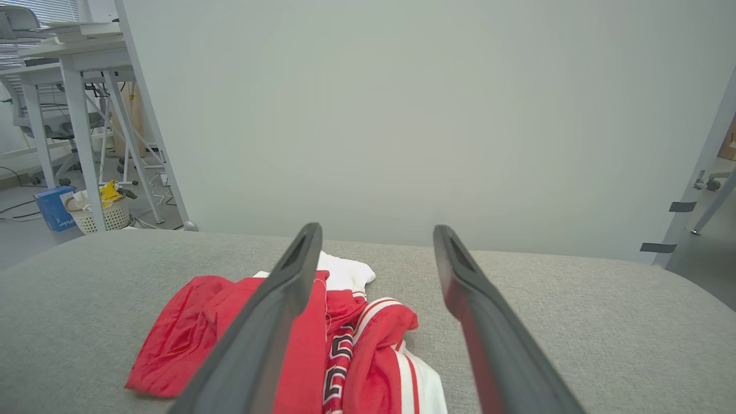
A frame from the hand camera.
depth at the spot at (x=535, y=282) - 14.0 in
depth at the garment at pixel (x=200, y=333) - 10.4 in
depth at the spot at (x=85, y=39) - 29.3 in
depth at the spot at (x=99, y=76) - 48.1 in
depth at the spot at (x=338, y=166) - 25.4 in
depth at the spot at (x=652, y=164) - 19.6 in
